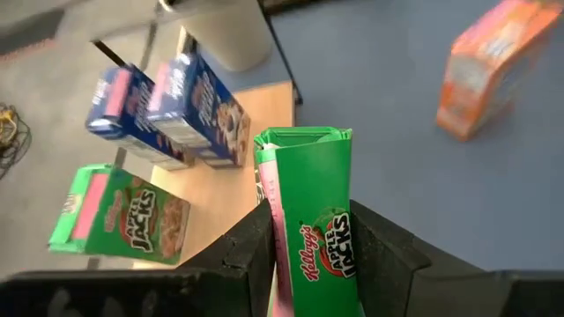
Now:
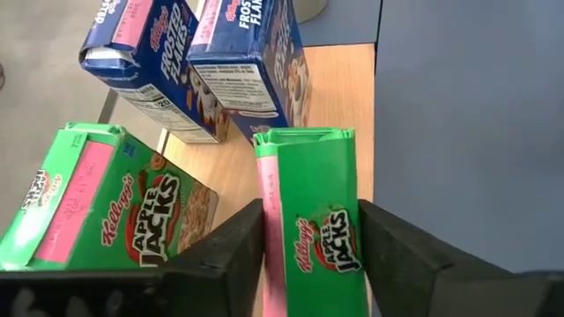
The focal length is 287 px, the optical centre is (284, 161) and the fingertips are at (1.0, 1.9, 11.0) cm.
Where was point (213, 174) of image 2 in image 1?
[186, 190]
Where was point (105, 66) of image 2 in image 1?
[101, 129]
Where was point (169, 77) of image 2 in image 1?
[143, 129]
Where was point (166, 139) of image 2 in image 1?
[153, 169]
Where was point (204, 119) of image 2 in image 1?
[173, 152]
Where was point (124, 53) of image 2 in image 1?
[112, 120]
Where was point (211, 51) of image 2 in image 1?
[159, 113]
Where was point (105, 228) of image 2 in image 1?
[106, 221]
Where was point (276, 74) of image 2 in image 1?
[202, 120]
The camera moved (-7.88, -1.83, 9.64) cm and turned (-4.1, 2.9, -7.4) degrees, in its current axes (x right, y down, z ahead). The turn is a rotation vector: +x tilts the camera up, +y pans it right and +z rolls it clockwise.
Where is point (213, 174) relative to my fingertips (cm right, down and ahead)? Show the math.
Match in image 1: (186, 190)
Lens distortion: small
Without the rotation = (186, 190) rotated by (4.1, -2.9, 7.4) degrees = (168, 156)
Parallax in x = 168 − 213 = -45 px
Pixels from centre = 168 − 284 = -116 px
Depth = (focal length × move right − pixels from centre × move ahead) / parallax = (287 × (-7.88) − (-116) × 9.64) / (-45) = (-2261.56 − (-1118.24)) / (-45) = -1143.32 / (-45) = 25.4 cm
Right of the camera = (x − centre x) × depth / focal length = (213 − 284) × 25.4 / 287 = -6.3 cm
Down from the camera = (y − centre y) × depth / focal length = (174 − 161) × 25.4 / 287 = 1.2 cm
From the fingertips = (right, down, depth) − fingertips = (-6.3, 1.2, 25.4) − (1.0, 1.9, 11.0) = (-7.3, -0.7, 14.4) cm
Between the fingers? no
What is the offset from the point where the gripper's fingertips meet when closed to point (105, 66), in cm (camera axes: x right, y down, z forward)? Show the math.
Match in image 1: (101, 129)
Lens distortion: small
Without the rotation = (101, 129) rotated by (4.1, -2.9, 7.4) degrees = (85, 81)
Parallax in x = 85 − 105 = -20 px
Pixels from centre = 85 − 284 = -199 px
Depth = (focal length × move right − pixels from centre × move ahead) / parallax = (287 × (-7.88) − (-199) × 9.64) / (-20) = (-2261.56 − (-1918.36)) / (-20) = -343.2 / (-20) = 17.2 cm
Right of the camera ≈ -10.9 cm
Down from the camera ≈ -5.8 cm
From the fingertips = (right, down, depth) − fingertips = (-10.9, -5.8, 17.2) − (1.0, 1.9, 11.0) = (-11.9, -7.7, 6.2) cm
Between the fingers? no
